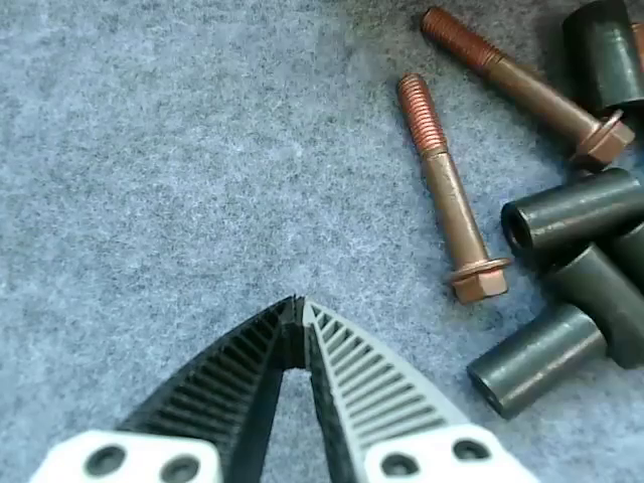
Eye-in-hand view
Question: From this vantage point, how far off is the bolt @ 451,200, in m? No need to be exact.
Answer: Approx. 0.13 metres.

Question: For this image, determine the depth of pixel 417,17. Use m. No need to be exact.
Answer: Approx. 0.14 metres.

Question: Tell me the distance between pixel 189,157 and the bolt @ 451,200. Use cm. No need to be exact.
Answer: Approx. 8 centimetres.

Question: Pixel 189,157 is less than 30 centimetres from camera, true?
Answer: Yes.

